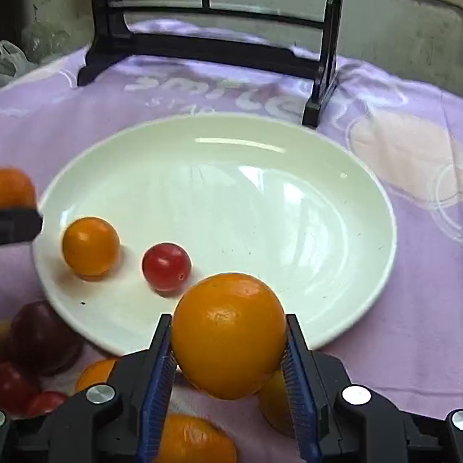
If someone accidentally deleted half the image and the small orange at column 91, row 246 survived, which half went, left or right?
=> Right.
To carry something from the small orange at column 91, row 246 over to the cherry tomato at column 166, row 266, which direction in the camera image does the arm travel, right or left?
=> Right.
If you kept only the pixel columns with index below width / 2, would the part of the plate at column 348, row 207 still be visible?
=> No.
